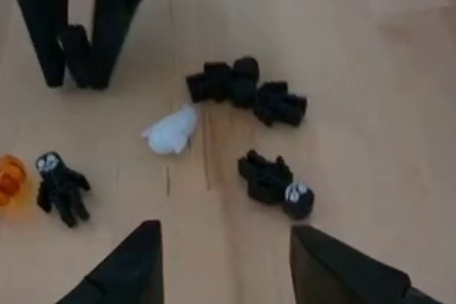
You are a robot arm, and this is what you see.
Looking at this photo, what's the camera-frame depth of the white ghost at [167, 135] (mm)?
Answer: 197 millimeters
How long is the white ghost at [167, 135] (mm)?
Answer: 24 millimeters
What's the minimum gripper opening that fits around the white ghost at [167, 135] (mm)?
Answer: 16 millimeters
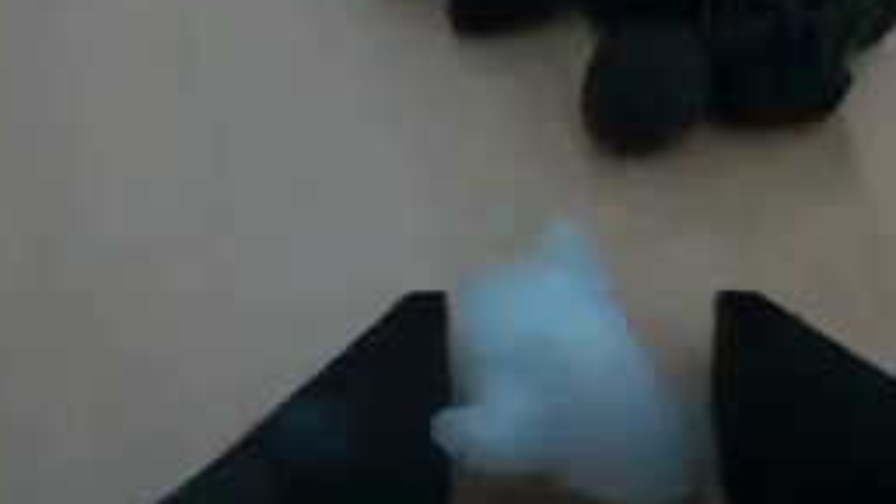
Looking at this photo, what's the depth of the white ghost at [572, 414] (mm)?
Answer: 92 millimeters
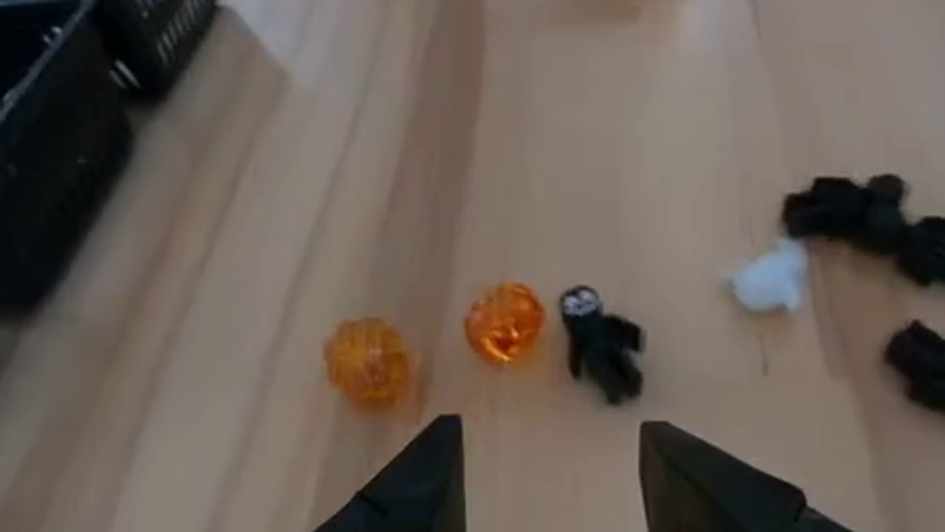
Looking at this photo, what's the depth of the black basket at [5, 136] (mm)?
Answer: 191 millimeters
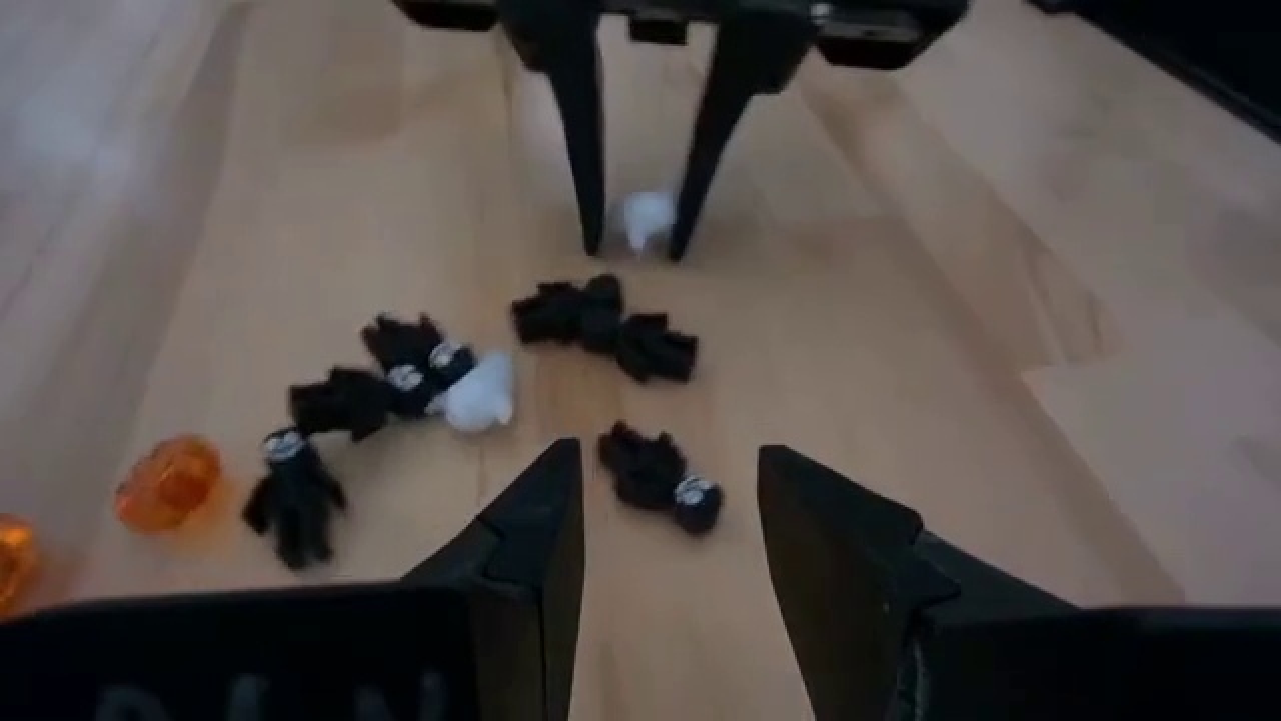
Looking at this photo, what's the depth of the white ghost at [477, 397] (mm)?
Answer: 166 millimeters
